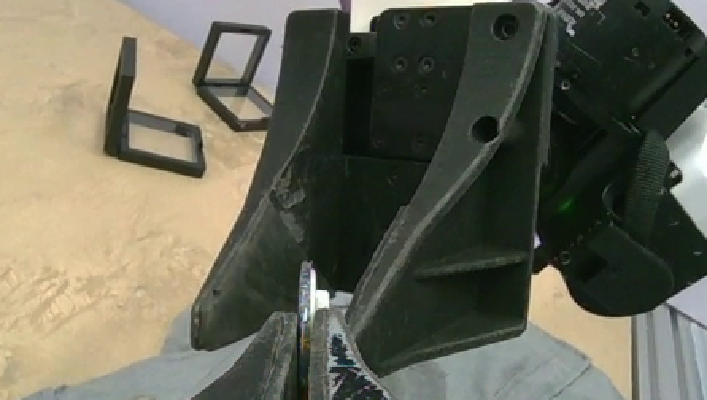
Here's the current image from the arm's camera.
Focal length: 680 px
Prompt: closer one? the spot at [377, 150] / the spot at [89, 232]
Response: the spot at [377, 150]

Prompt: Now determine: the spot at [397, 234] or the spot at [345, 115], which is farther from the camera?
Response: the spot at [345, 115]

Prompt: Do you think the spot at [703, 227] or the spot at [237, 18] is closer to the camera?
Response: the spot at [703, 227]

Prompt: Let me know the depth of the spot at [672, 15]. Answer in mm. Spell it out.
Response: two hundred sixty millimetres

Prompt: Estimate the distance that separates the spot at [397, 234] and the spot at [672, 15]. Answer in mm. Spell it out.
Response: one hundred sixty millimetres

